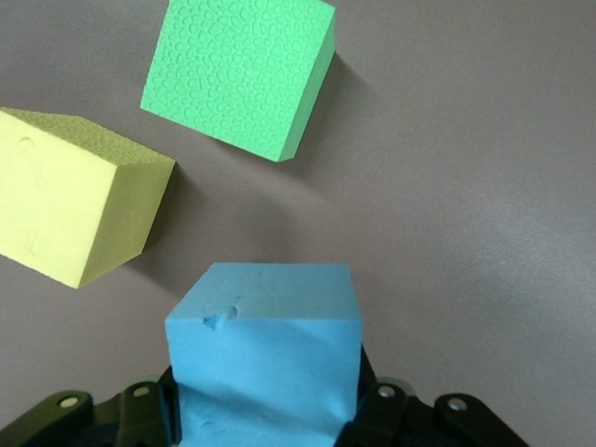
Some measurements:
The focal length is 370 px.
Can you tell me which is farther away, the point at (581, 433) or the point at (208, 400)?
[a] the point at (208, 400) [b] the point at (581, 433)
b

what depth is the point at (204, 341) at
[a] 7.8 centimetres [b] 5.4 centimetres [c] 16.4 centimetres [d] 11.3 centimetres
d

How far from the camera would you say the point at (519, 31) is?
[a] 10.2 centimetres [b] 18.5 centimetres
b

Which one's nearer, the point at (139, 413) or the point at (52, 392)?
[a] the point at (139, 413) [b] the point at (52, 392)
a

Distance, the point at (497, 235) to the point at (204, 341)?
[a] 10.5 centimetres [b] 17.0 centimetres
b

